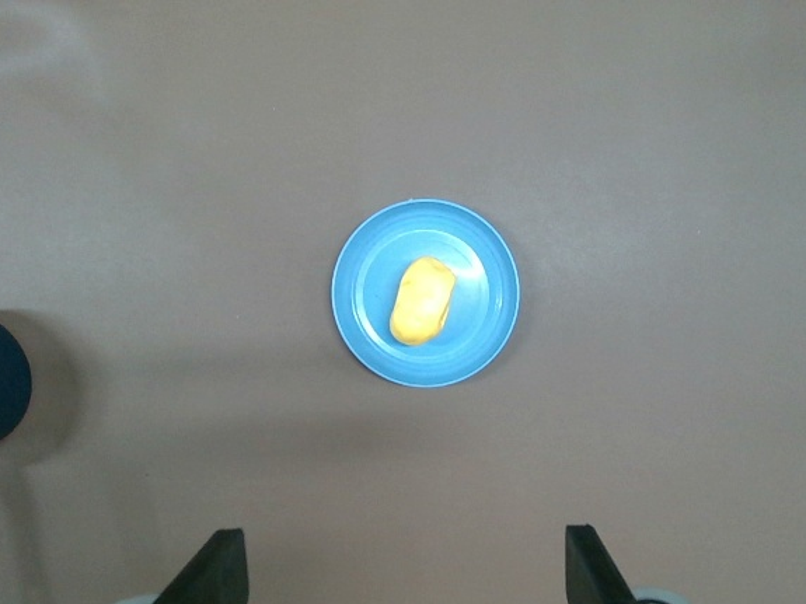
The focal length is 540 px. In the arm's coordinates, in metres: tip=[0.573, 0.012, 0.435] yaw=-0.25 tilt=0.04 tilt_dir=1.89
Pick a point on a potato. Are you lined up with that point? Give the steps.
Potato: at (422, 302)
Where the gripper would land: (437, 361)
Error right in the image ≈ -0.013 m
Error up in the image ≈ 0.066 m
Image right, in the arm's axes = (cos(yaw), sin(yaw)) = (cos(-0.25), sin(-0.25)) = (0.969, -0.247)
Image up, in the arm's axes = (-sin(yaw), cos(yaw)) = (0.247, 0.969)
Move = error right × image right + error up × image up = -0.013 × (0.969, -0.247) + 0.066 × (0.247, 0.969) = (0.004, 0.067) m
Goal = tip + move = (0.573, 0.012) + (0.004, 0.067) = (0.577, 0.079) m
Distance to move = √(0.004² + 0.067²) = 0.067 m
Lined up (within 0.02 m)? 0.067 ≥ 0.02, so no
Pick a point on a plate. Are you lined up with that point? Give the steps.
Plate: at (360, 337)
Where the gripper would land: (437, 361)
Error right in the image ≈ -0.082 m
Error up in the image ≈ 0.029 m
Image right, in the arm's axes = (cos(yaw), sin(yaw)) = (cos(-0.25), sin(-0.25)) = (0.969, -0.247)
Image up, in the arm's axes = (-sin(yaw), cos(yaw)) = (0.247, 0.969)
Move = error right × image right + error up × image up = -0.082 × (0.969, -0.247) + 0.029 × (0.247, 0.969) = (-0.072, 0.048) m
Goal = tip + move = (0.573, 0.012) + (-0.072, 0.048) = (0.501, 0.060) m
Distance to move = √((-0.072)² + 0.048²) = 0.087 m
Lined up (within 0.02 m)? 0.087 ≥ 0.02, so no
